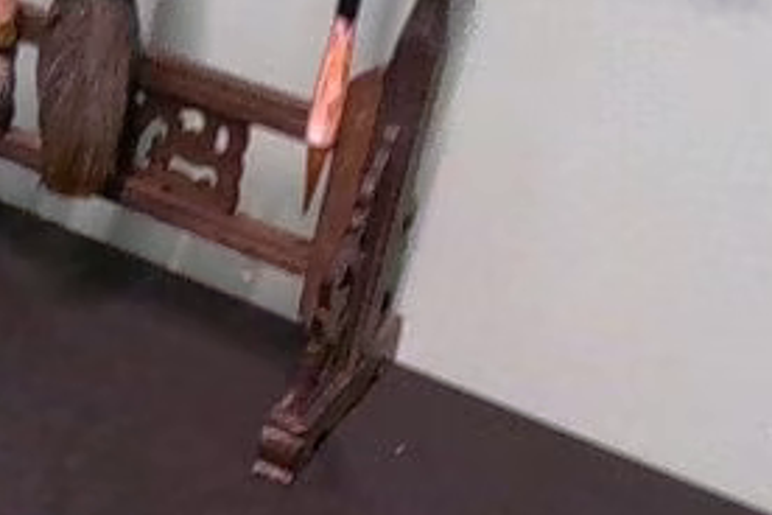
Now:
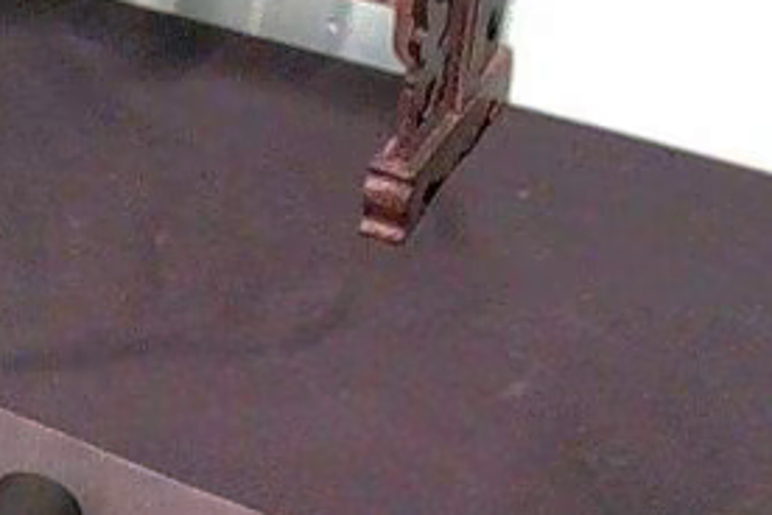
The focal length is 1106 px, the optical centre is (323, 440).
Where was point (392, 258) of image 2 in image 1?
[280, 499]
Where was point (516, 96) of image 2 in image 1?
[401, 357]
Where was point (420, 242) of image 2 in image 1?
[306, 485]
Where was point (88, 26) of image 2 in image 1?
[23, 245]
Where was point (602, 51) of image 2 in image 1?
[478, 331]
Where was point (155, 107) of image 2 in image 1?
[78, 331]
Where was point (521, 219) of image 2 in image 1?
[396, 474]
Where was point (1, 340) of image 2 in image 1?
out of view
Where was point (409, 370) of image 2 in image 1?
out of view
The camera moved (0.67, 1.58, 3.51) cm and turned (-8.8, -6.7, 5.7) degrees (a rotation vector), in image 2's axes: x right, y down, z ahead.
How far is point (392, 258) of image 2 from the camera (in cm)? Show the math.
Same point in image 1: (280, 499)
Lens distortion: small
Corrected for the turn = (280, 499) rotated by (8.8, 6.7, -5.7) degrees = (407, 326)
Shift in y = 326 - 258 = 68 px
Pixels from centre = 326 - 440 = -114 px
Depth = (focal length · move down - pixels from centre · move ahead) / shift = (1106 · 1.58 - (-114) · 3.51) / 68 = (1747.48 - (-400.14)) / 68 = 2147.62 / 68 = 31.6 cm
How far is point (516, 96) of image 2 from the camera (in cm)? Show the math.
Same point in image 1: (401, 357)
Lens distortion: small
Corrected for the turn = (401, 357) rotated by (8.8, 6.7, -5.7) degrees = (519, 166)
Shift in y = 166 - 96 = 70 px
Pixels from centre = 166 - 440 = -274 px
Depth = (focal length · move down - pixels from centre · move ahead) / shift = (1106 · 1.58 - (-274) · 3.51) / 70 = (1747.48 - (-961.74)) / 70 = 2709.22 / 70 = 38.7 cm
